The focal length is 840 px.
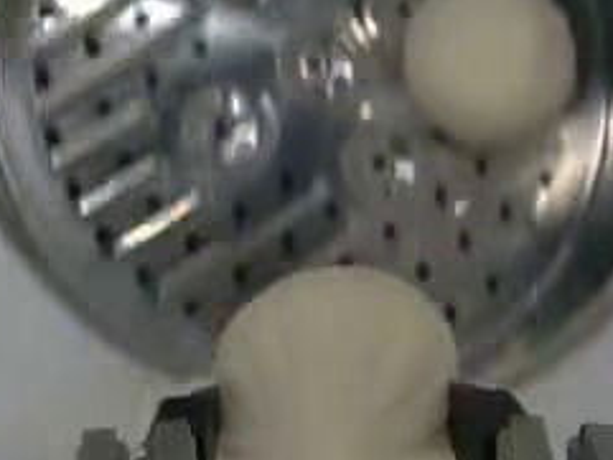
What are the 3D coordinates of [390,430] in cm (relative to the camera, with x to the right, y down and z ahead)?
(2.2, 5.3, 22.5)

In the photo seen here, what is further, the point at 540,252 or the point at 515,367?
the point at 540,252

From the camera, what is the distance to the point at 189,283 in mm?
352

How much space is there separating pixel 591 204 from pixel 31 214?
230 mm

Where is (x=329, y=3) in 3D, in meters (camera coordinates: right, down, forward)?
(0.010, -0.101, 0.372)

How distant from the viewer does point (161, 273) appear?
35.0cm

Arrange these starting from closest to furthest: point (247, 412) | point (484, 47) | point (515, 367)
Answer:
1. point (247, 412)
2. point (515, 367)
3. point (484, 47)

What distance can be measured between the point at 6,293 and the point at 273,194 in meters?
0.205

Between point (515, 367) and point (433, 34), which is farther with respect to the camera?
point (433, 34)

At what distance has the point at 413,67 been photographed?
0.357 meters

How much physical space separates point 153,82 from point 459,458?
21.2 centimetres

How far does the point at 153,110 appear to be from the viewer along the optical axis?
35.7cm

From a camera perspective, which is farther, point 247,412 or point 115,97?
point 115,97

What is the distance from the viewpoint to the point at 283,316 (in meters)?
0.233

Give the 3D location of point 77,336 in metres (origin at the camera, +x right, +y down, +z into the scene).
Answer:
(-0.132, 0.061, 0.484)

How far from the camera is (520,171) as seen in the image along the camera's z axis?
0.373m

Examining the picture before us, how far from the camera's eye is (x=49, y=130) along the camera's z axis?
13.72 inches

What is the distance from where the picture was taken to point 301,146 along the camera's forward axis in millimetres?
364

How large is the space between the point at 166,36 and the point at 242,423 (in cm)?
19.5

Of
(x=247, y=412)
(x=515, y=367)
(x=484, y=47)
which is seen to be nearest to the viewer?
(x=247, y=412)

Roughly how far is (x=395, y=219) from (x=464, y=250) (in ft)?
0.112

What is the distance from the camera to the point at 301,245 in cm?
36.1

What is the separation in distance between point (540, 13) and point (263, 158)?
0.427 feet
